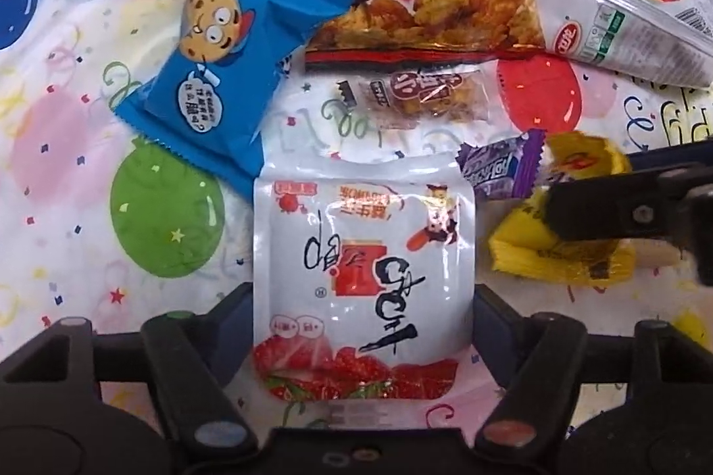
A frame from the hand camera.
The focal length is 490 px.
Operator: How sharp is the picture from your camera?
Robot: Slightly soft and grainy
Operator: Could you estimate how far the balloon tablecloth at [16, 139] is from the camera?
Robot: 17.0 centimetres
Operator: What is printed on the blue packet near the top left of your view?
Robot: It has a cartoon face with big eyes and a white speech bubble with writing in it.
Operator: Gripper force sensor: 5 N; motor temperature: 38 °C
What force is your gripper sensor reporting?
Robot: My gripper force sensor reports 5 N.
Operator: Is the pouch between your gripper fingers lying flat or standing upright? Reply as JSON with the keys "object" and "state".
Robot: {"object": "pouch", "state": "lying flat"}
